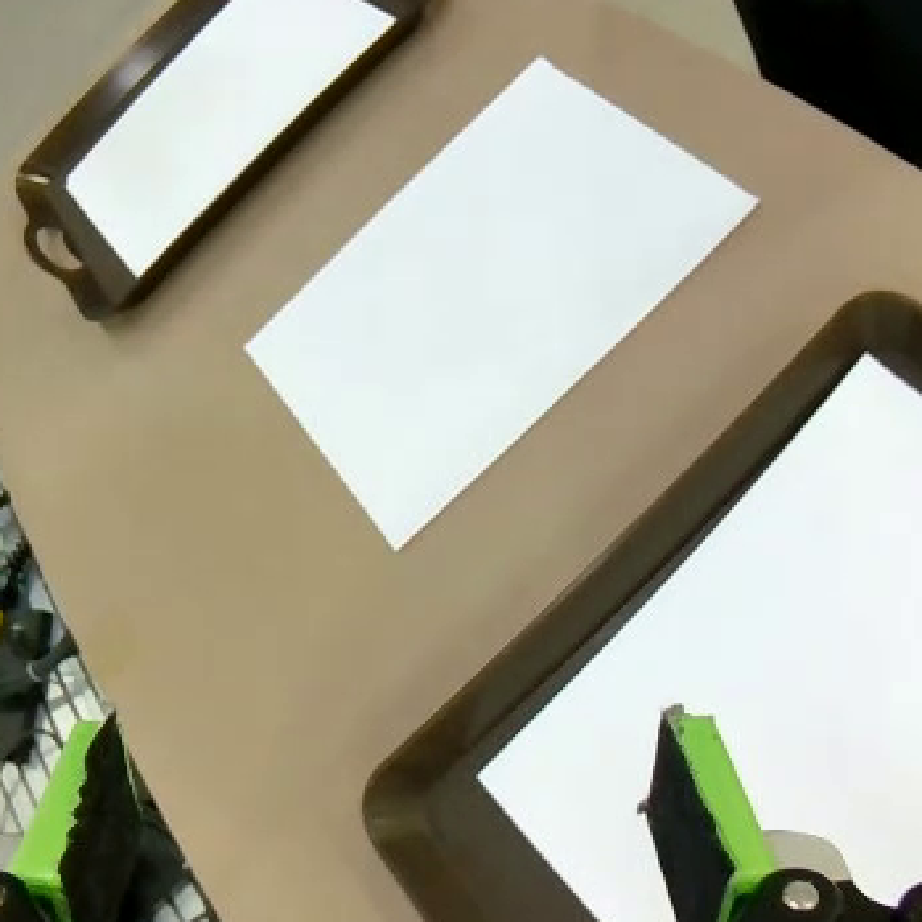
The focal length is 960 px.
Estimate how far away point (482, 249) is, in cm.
60.0
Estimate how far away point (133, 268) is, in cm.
76.4
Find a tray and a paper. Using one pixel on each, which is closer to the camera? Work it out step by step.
Tray: pixel (479, 883), depth ≈ 45.2 cm
Paper: pixel (556, 217), depth ≈ 58.1 cm
Comparison: 45.2 < 58.1
Closer: tray
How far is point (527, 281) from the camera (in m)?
0.575
